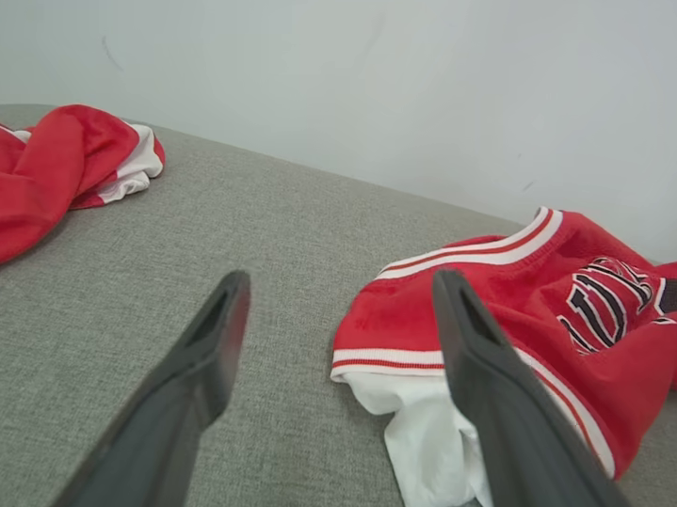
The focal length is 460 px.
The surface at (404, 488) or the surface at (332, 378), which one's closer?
The surface at (404, 488).

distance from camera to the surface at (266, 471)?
168 mm.

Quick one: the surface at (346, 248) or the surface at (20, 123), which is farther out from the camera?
The surface at (20, 123).

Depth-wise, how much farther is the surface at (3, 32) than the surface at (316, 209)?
181 mm.

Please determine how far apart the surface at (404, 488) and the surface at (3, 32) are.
659 mm.

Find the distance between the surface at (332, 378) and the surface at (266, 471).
50 mm.

